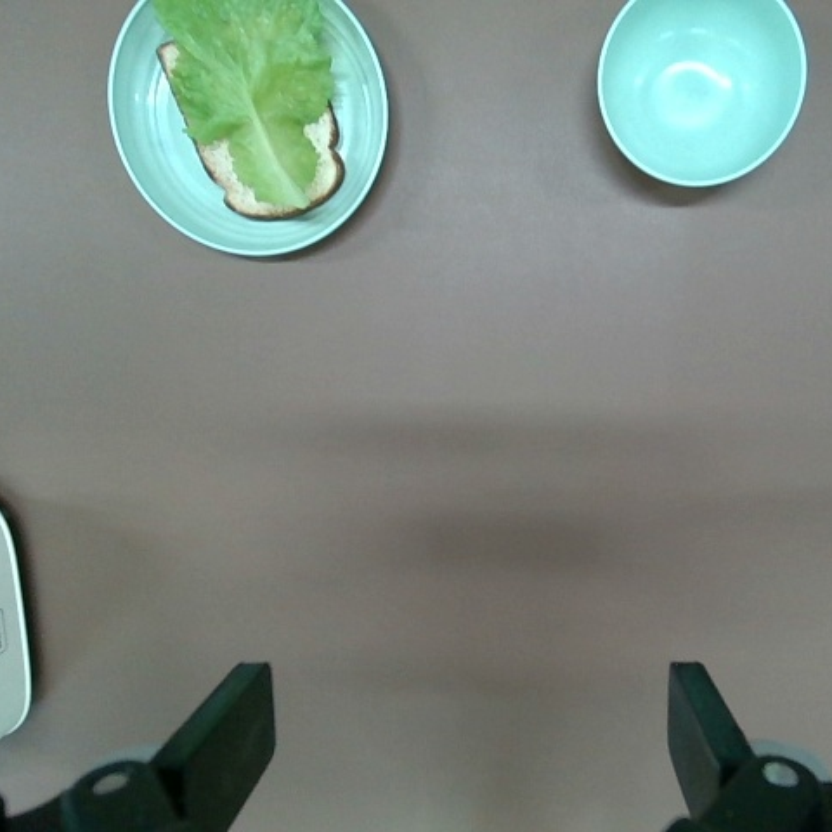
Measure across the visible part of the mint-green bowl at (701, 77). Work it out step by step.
Real size: about 13.4 cm
Opposite edges: (598, 93), (803, 93)
Size in the image = 803 - 598 = 205 px
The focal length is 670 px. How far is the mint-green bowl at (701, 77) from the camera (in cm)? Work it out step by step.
Depth = focal length * real size / size in the image = 670 * 13.4 / 205 = 43.8 cm
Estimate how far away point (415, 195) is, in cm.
50.9
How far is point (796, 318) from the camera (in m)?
0.519
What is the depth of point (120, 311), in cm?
53.2
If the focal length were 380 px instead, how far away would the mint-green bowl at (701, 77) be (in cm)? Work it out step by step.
Depth = focal length * real size / size in the image = 380 * 13.4 / 205 = 24.8 cm
